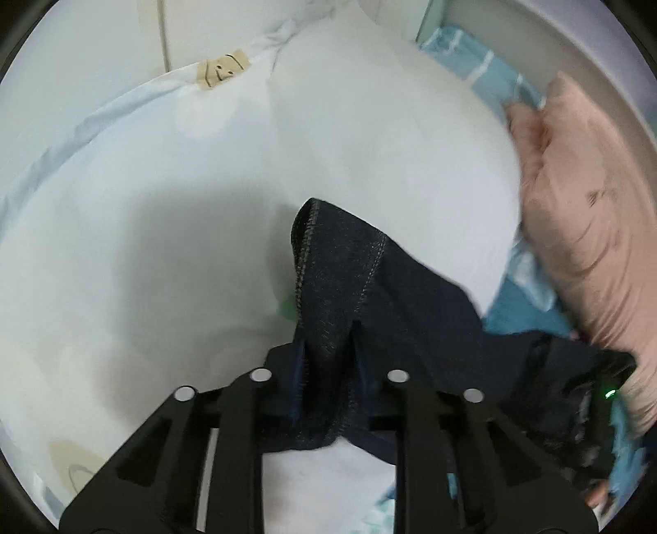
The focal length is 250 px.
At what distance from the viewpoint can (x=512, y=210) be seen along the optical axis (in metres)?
0.21

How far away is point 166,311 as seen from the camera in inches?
4.47

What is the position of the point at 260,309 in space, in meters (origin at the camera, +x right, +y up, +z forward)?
(-0.034, -0.020, 0.127)

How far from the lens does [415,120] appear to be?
197 mm

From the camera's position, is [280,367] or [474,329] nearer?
[280,367]

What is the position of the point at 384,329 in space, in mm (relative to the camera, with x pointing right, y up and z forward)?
(33, -33, 139)

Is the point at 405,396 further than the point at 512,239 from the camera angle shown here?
No

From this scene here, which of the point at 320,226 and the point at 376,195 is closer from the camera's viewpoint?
the point at 320,226

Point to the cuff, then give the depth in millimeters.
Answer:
(329, 263), 115 millimeters

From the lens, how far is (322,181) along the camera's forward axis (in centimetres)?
16.7

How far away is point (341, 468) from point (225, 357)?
0.09 m

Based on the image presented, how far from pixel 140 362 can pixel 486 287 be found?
0.853 ft

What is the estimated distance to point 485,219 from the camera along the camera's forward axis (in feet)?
0.66

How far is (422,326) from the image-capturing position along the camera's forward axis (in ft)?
0.52

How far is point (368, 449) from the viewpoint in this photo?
0.394ft

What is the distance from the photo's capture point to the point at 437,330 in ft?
0.54

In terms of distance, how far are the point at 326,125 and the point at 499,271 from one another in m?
0.21
